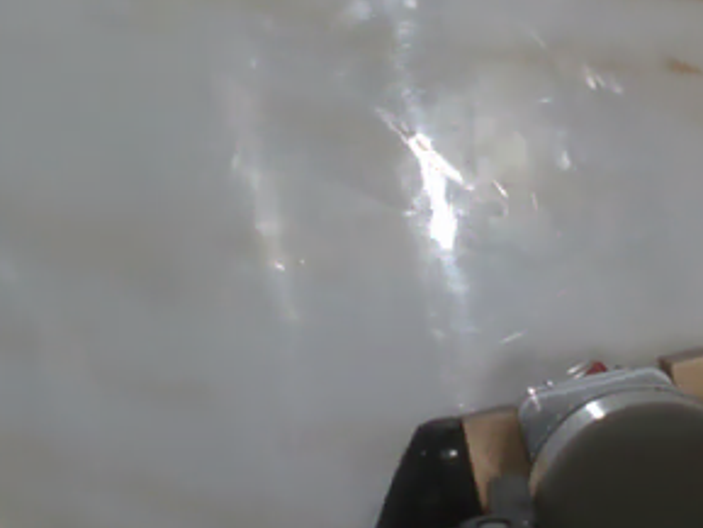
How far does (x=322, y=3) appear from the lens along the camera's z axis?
31.6 cm

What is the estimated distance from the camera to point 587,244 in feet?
1.00

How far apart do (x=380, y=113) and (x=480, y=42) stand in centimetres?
3.5

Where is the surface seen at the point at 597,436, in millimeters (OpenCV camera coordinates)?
(46, 32, 203)

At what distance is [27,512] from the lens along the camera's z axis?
32.0 cm

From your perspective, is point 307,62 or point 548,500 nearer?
point 548,500

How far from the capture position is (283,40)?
12.47 inches

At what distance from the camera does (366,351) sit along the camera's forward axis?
0.31 m

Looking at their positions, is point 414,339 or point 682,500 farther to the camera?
point 414,339

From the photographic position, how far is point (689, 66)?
304mm

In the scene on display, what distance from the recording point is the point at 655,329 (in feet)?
0.99

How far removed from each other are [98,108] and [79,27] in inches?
0.93

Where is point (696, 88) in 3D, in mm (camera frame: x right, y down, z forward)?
(98, -50, 303)

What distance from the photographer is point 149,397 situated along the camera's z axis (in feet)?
1.04

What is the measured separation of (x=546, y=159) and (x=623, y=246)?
0.03 metres

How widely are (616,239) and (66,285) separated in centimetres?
15.6

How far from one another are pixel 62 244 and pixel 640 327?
165 mm

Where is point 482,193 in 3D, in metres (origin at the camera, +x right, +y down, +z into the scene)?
(0.037, -0.020, 0.309)

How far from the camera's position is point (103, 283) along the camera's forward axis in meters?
0.32

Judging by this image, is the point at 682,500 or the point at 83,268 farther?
the point at 83,268
